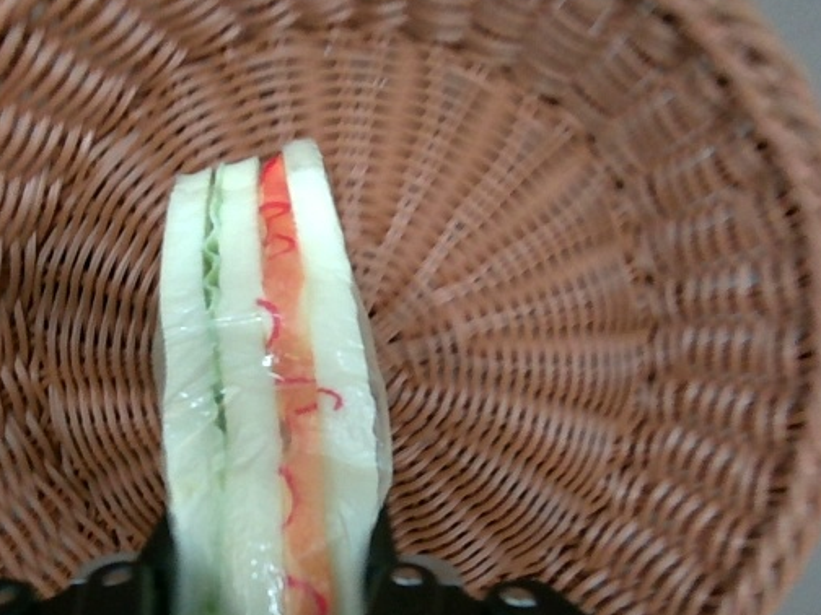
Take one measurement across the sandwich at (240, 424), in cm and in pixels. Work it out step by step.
Physical size ≈ 5.2 cm
Endpoints: (161, 427), (386, 419)
Size in the image = √((386 − 161)² + (427 − 419)²) = 225 px
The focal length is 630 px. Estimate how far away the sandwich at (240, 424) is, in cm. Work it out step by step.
Depth = focal length × physical size ÷ size in the image = 630 × 5.2 ÷ 225 = 14.6 cm
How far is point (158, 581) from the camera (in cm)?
12.4
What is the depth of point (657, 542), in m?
0.209
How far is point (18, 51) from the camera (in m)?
0.174
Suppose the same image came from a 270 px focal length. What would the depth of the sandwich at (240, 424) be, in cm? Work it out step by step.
Depth = focal length × physical size ÷ size in the image = 270 × 5.2 ÷ 225 = 6.2 cm
